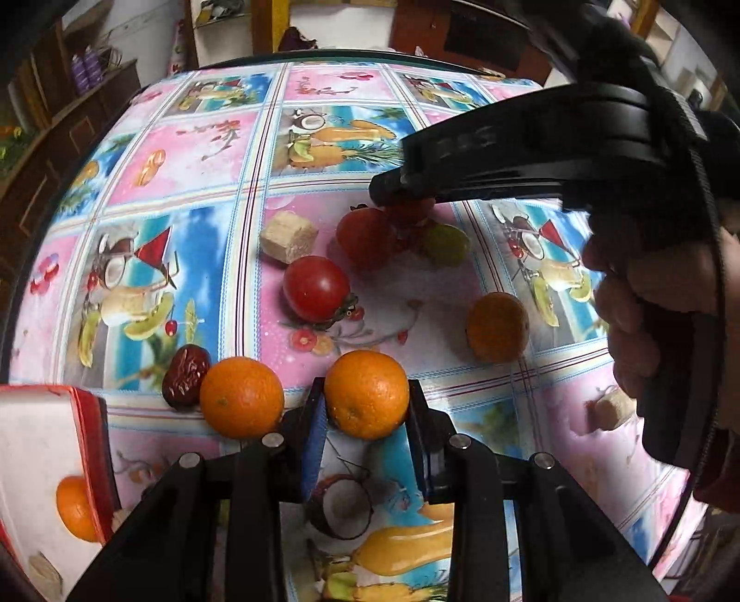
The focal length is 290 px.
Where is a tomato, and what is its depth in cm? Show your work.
Position in the image: (314, 287)
Endpoints: (296, 313), (332, 262)
Apparent size = sqrt((332 - 296)**2 + (313 - 262)**2) = 62 px
Actual size ~ 2.7 cm
Depth = focal length * actual size / apparent size = 290 * 2.7 / 62 = 12.6 cm
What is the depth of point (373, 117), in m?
0.222
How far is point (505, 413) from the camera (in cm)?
12.7
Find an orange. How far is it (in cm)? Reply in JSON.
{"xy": [366, 385], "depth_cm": 9.9}
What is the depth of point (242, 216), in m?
0.156
